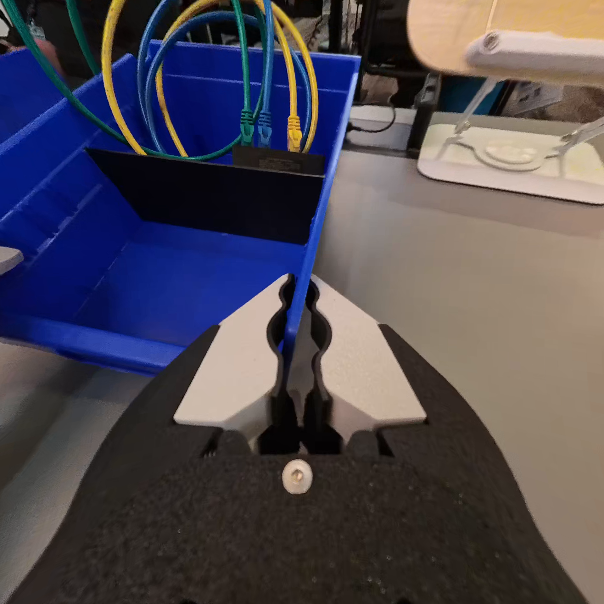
[request] Depth estimate for the spot at (64, 208), please.
[reply] approx. 19.8 cm
[request] Along the viewing direction, how far away is the spot at (359, 330)?
[reply] approx. 9.3 cm
[request] Please tell me the depth of the spot at (397, 247) as seen from the camera.
[reply] approx. 26.8 cm
[request] Estimate the camera's range to the spot at (551, 472).
[reply] approx. 15.5 cm
[request] Find the depth of the spot at (108, 407).
[reply] approx. 18.5 cm
[request] Is the spot at (87, 435) further back in the scene than the spot at (263, 377)?
[reply] yes
[request] Please estimate how far the spot at (397, 247) lies from the spot at (359, 330).
[reply] approx. 20.5 cm
[request] What's the spatial distance between the spot at (263, 377) and the spot at (108, 407)?
[reply] approx. 17.9 cm
